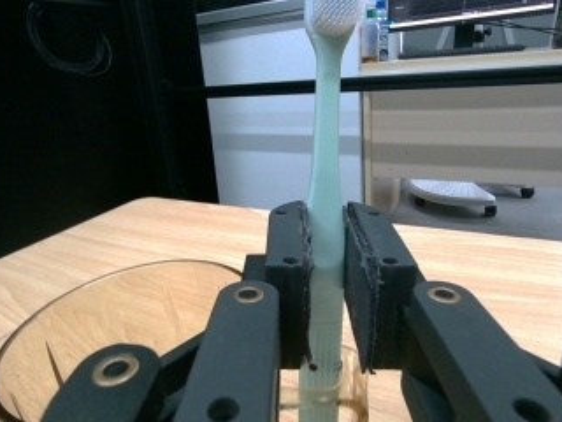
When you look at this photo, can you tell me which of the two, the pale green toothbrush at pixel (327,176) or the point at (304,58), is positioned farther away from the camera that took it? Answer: point at (304,58)
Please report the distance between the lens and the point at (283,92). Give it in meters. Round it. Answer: 1.21
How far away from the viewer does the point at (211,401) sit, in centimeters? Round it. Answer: 5
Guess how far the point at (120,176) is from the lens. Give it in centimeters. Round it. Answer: 149
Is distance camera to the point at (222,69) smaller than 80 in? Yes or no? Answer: yes
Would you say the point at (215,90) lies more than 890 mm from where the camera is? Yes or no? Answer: yes
